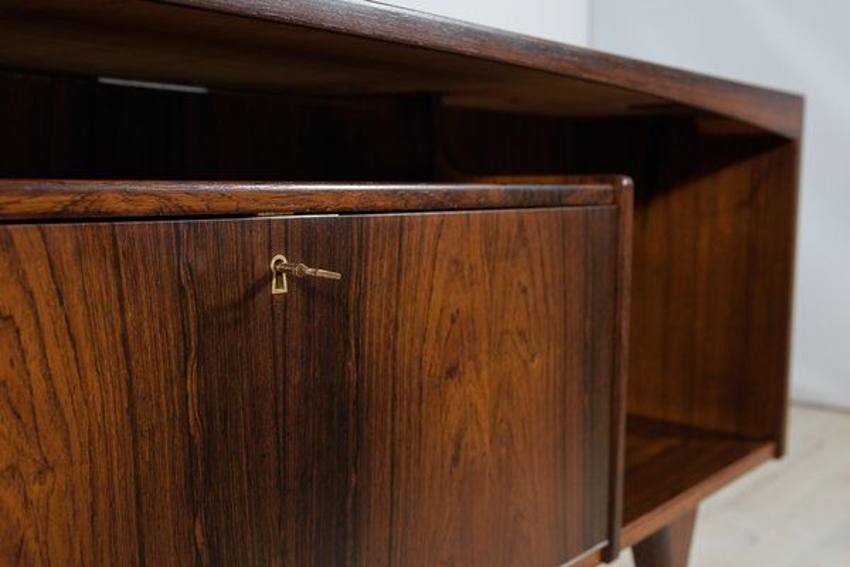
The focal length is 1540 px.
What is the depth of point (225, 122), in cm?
146.1
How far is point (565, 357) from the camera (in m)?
1.221
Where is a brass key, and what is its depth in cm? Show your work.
Location: (295, 271)
Edge pixels: (272, 272), (340, 274)
Apparent size = √((340 − 272)² + (274 − 272)²) = 68 px
Actual size ≈ 4.5 cm
Depth = focal length × actual size / apparent size = 1540 × 4.5 / 68 = 101.9 cm
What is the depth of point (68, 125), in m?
1.352
